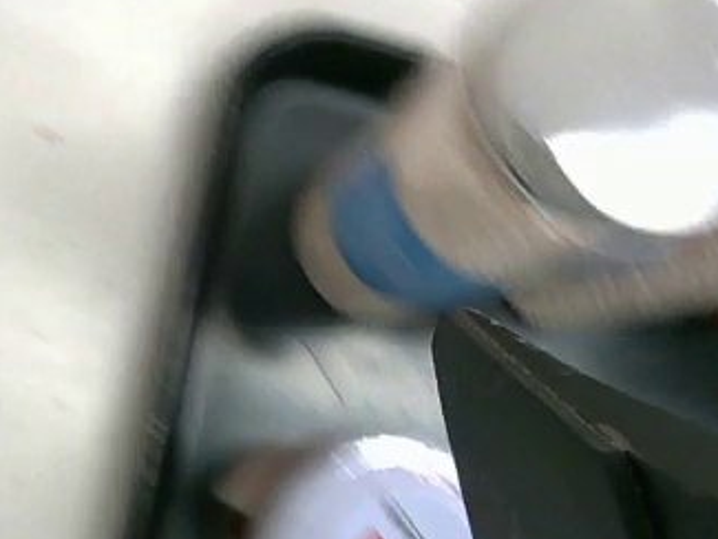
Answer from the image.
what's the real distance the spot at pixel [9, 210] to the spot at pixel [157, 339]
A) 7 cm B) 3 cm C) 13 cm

A

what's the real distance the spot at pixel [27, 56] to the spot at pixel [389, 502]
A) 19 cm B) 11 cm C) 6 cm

A

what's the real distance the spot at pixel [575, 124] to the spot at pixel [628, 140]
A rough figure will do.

1 cm

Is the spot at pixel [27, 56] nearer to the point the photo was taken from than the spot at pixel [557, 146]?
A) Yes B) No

B

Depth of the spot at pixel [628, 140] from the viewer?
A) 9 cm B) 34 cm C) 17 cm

C

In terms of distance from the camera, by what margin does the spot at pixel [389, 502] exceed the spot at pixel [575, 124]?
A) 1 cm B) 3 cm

B

